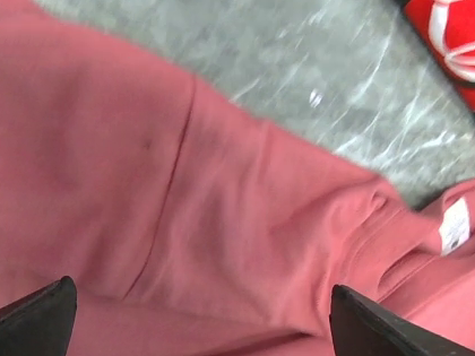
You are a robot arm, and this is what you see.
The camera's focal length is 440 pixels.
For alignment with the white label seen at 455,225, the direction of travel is right.
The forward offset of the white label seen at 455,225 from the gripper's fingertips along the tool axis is 4.2 inches.
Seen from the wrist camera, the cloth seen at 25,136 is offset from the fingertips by 2.8 inches left.
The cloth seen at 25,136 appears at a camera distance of 6.7 inches.
